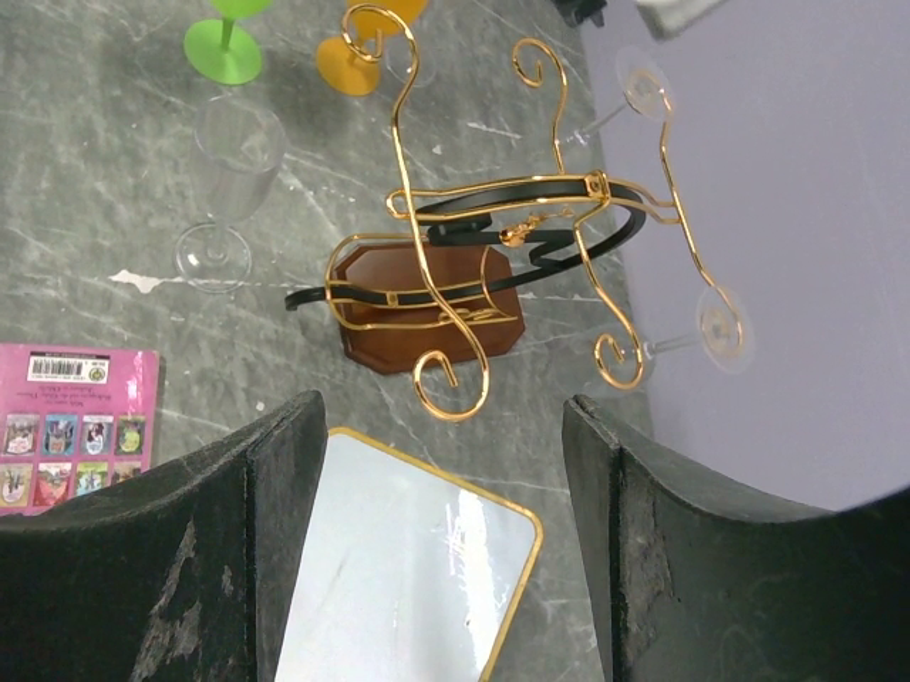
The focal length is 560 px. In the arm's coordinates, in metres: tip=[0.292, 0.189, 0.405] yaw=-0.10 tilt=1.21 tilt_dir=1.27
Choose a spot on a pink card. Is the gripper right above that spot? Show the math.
Pink card: at (77, 405)
Where the gripper would land: (253, 465)
Offset right in the image ≈ -0.137 m
Offset up in the image ≈ 0.042 m
Image right, in the arm's axes = (cos(yaw), sin(yaw)) = (cos(-0.10), sin(-0.10)) = (0.995, -0.100)
Image up, in the arm's axes = (-sin(yaw), cos(yaw)) = (0.100, 0.995)
Move = offset right × image right + offset up × image up = -0.137 × (0.995, -0.100) + 0.042 × (0.100, 0.995) = (-0.132, 0.055) m
Goal = tip + move = (0.292, 0.189) + (-0.132, 0.055) = (0.160, 0.244) m
Distance to move = √((-0.132)² + 0.055²) = 0.143 m
Lined up (within 0.02 m)? 0.143 ≥ 0.02, so no
